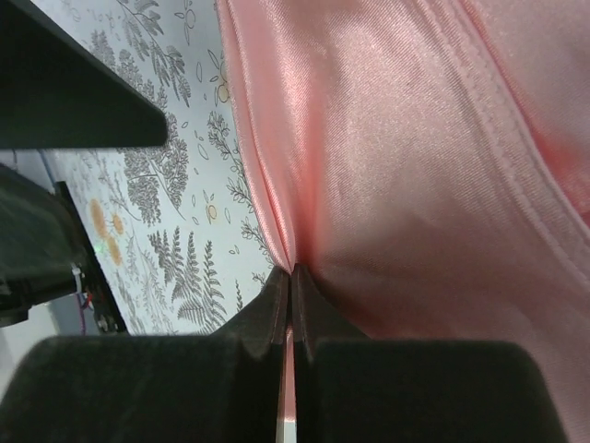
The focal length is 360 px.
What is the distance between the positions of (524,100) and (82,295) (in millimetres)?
511

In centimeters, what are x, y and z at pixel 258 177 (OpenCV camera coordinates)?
(-1.5, -1.9, 14.3)

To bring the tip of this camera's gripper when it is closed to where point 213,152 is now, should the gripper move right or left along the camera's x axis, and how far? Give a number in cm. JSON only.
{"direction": "left", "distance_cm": 4.0}

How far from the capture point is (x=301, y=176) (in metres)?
0.131

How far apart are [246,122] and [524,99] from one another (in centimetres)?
9.3

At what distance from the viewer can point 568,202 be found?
0.264 ft

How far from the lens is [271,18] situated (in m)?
0.125

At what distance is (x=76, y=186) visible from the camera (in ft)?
1.265

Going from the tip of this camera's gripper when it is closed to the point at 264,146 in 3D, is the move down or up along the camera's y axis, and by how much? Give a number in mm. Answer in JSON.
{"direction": "up", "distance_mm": 49}

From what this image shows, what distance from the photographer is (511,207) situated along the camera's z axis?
3.48 inches

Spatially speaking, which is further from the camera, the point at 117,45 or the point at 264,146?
the point at 117,45

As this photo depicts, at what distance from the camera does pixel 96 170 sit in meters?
0.323

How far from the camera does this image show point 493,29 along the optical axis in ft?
0.275

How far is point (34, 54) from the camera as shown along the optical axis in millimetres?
117

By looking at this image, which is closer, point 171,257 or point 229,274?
point 229,274

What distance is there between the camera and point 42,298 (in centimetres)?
38.5

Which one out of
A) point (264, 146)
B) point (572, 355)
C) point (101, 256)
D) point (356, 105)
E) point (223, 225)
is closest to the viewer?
point (572, 355)

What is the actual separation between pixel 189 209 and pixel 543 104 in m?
0.179

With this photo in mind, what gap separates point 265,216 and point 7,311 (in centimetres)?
35.1

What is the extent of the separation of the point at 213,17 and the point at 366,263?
0.125 meters

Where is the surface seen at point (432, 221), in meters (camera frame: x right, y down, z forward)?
(0.039, -0.001, 0.102)

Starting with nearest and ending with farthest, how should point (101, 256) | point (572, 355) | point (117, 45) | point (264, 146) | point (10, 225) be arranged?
point (10, 225)
point (572, 355)
point (264, 146)
point (117, 45)
point (101, 256)

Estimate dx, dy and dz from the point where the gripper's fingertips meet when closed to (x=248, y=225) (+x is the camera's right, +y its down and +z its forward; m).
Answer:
(-0.021, -0.019, 0.026)

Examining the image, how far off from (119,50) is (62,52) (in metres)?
0.133

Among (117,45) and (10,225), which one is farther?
(117,45)

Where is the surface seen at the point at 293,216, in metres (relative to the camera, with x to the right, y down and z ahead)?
(-0.001, -0.003, 0.135)

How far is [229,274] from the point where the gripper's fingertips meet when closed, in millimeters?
61
